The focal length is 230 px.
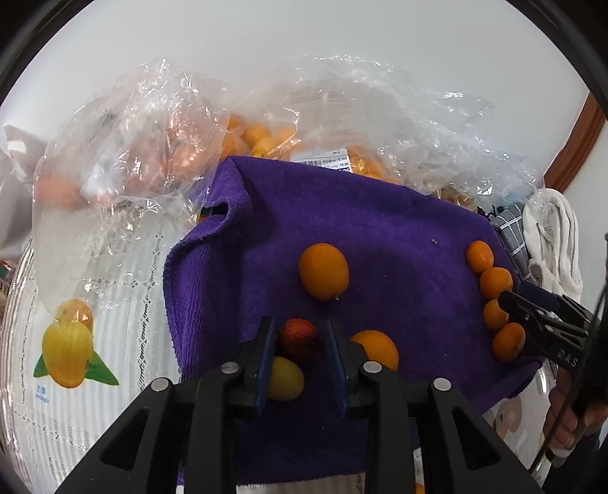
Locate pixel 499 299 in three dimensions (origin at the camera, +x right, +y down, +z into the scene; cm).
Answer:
(18.5, 3.3, 15.9)

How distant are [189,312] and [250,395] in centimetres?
5.4

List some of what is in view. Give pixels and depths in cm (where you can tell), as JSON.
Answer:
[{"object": "yellow fruit", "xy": [287, 380], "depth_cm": 10.4}, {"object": "purple towel", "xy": [399, 236], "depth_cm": 21.3}, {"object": "fruit-printed tablecloth", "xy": [95, 380]}, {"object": "small red fruit", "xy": [298, 340], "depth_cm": 11.6}]

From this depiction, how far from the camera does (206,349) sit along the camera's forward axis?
0.096m

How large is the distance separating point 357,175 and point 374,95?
0.355 feet

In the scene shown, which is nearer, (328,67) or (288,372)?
(288,372)

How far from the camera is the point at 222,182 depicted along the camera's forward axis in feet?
0.461

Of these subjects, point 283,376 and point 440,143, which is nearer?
point 283,376

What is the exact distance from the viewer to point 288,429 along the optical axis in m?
0.105

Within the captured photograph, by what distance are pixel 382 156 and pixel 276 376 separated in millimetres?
221

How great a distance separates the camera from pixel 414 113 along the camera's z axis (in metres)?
0.206

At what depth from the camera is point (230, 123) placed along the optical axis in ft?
0.617

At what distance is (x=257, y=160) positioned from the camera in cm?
17.1

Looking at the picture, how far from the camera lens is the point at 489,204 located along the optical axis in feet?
0.992

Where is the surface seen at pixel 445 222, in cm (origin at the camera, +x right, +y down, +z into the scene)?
(16.7, -4.8, 23.1)

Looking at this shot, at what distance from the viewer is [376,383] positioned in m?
0.066

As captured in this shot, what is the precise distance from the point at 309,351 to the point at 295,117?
183 mm
